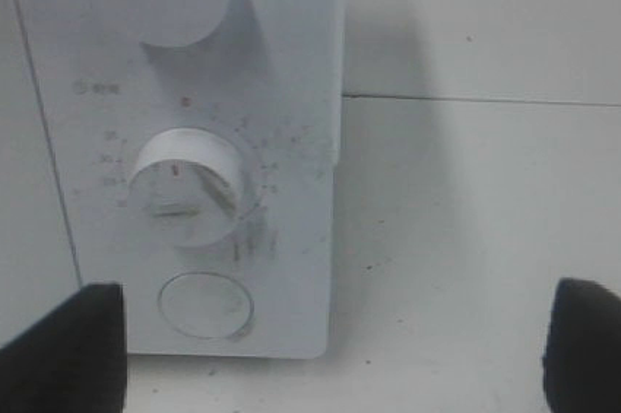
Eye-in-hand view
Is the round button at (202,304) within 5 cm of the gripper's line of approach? no
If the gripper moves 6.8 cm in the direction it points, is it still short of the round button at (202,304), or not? yes
